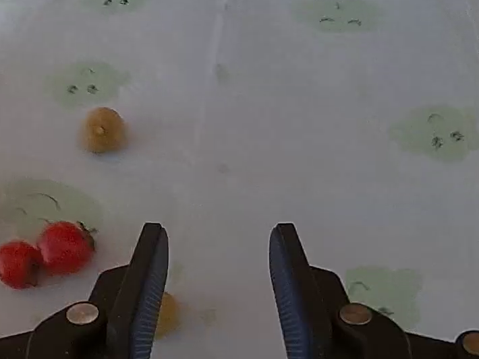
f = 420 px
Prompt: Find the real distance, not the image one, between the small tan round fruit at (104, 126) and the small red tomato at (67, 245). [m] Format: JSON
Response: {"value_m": 0.073}

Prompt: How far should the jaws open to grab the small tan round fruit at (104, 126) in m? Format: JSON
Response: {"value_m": 0.026}

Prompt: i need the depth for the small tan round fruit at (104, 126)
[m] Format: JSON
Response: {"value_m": 0.232}

